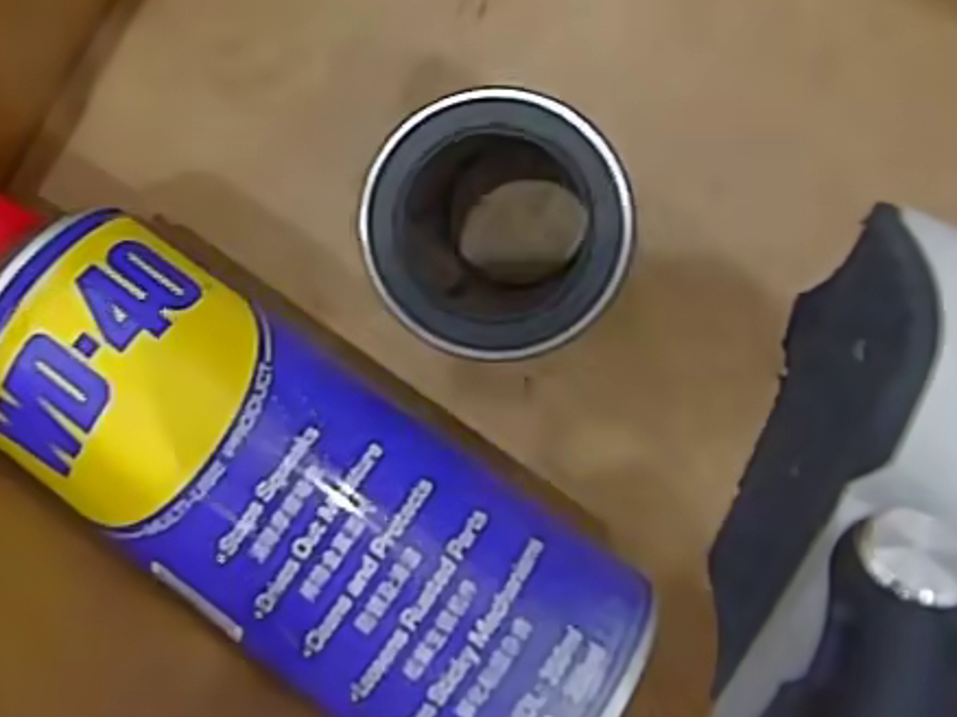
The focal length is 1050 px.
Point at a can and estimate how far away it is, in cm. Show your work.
Location: (302, 523)
Endpoints: (210, 621), (388, 391)
Size in the image = √((388 − 210)² + (621 − 391)²) = 291 px
Physical size ≈ 6.1 cm
Distance from the camera = focal length × physical size ÷ size in the image = 1050 × 6.1 ÷ 291 = 22.0 cm
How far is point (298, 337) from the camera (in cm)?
23.6
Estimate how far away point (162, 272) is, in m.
0.23
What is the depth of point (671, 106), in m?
0.25
